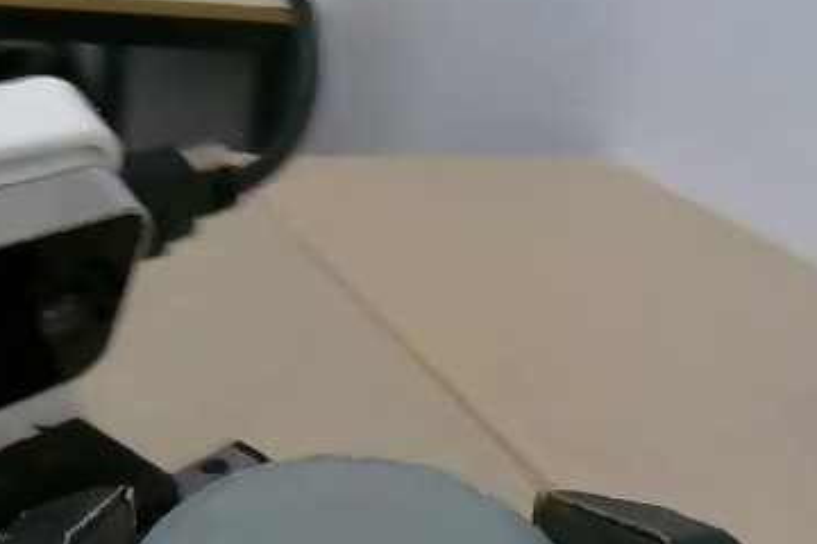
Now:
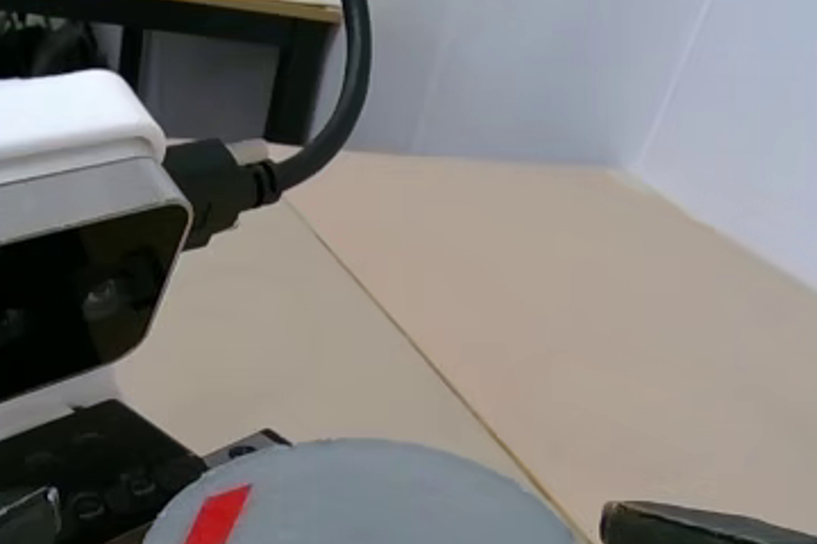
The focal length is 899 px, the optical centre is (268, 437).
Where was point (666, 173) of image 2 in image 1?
[648, 156]
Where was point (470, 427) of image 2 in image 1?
[461, 425]
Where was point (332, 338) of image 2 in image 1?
[316, 344]
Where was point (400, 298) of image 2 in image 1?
[384, 298]
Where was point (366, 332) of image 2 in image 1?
[351, 335]
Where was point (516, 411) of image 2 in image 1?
[506, 406]
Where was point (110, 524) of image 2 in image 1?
out of view
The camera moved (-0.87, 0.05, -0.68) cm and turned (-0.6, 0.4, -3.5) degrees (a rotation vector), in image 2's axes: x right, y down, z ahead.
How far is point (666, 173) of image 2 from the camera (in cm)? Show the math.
Match in image 1: (648, 156)
Lens distortion: small
Corrected for the turn = (648, 156) rotated by (0.6, -0.4, 3.5) degrees = (659, 170)
Parallax in x = 659 − 666 = -7 px, too small to triangulate
Depth by eye ≈ 73.3 cm
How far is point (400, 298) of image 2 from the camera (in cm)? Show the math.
Match in image 1: (384, 298)
Lens distortion: small
Corrected for the turn = (384, 298) rotated by (0.6, -0.4, 3.5) degrees = (386, 296)
Parallax in x = 386 − 400 = -14 px
Pixels from centre = 386 − 268 = 118 px
Depth = (focal length × move right − pixels from centre × move ahead) ÷ parallax = (899 × (-0.87) − 118 × (-0.68)) ÷ (-14) = (-782.13 − (-80.24)) ÷ (-14) = -701.89 ÷ (-14) = 50.1 cm
